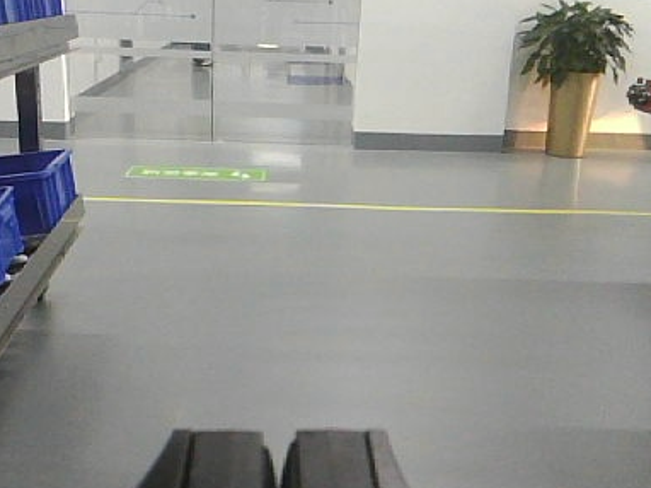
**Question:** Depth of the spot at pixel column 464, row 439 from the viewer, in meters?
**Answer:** Looks like 1.966 m.

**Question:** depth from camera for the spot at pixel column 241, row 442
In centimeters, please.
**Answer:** I'd estimate 13.2 cm.

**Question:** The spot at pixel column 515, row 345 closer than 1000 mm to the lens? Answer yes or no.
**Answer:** No

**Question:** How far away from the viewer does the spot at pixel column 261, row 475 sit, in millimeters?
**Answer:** Maybe 109 mm.

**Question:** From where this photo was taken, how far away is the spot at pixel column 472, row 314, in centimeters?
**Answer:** Somewhere near 270.2 cm.

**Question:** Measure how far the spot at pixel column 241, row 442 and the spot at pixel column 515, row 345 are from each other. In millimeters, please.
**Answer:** Close to 2428 mm.

